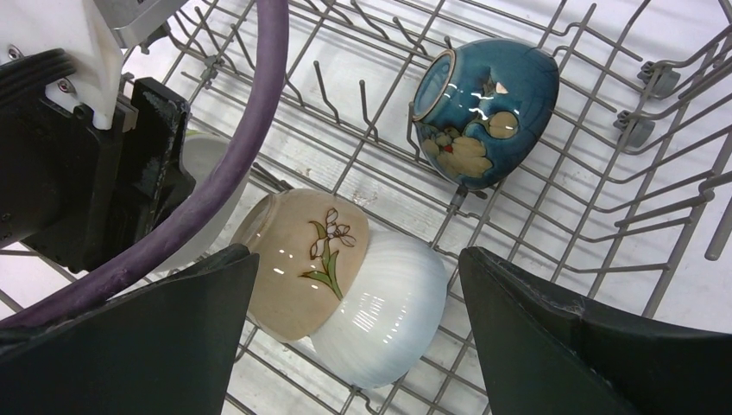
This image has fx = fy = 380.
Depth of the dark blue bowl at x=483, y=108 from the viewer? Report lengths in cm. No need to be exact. Its depth is about 25 cm.
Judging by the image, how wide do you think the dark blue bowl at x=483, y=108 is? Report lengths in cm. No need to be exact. It's about 9 cm across.
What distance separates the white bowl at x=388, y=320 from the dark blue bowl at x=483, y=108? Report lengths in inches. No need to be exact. The distance is about 6 in.
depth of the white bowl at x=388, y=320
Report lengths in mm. Roughly 239 mm.
